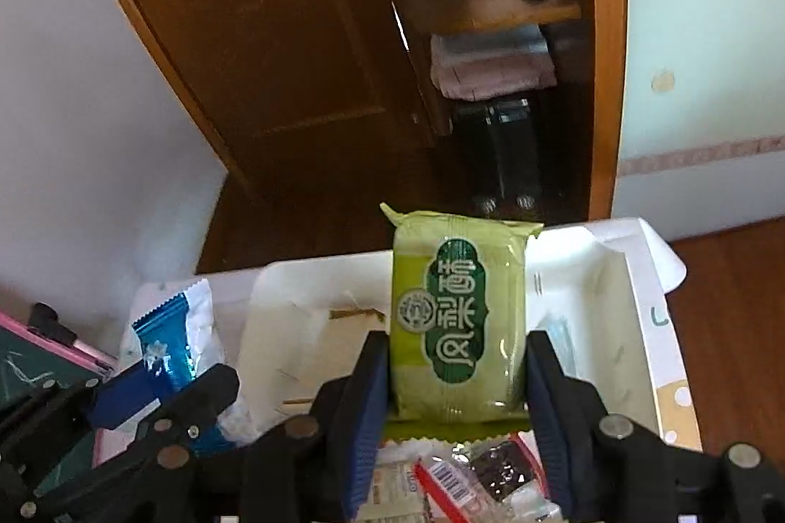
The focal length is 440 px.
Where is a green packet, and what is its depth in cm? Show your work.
Location: (460, 270)
Edge pixels: (440, 425), (460, 217)
Size in pixels = sqrt((460 - 440)^2 + (425 - 217)^2) = 209 px
Actual size ≈ 5.6 cm
Depth = focal length * actual size / size in pixels = 440 * 5.6 / 209 = 11.8 cm
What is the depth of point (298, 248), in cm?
137.0
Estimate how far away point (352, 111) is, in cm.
141.9
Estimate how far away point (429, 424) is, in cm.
10.8
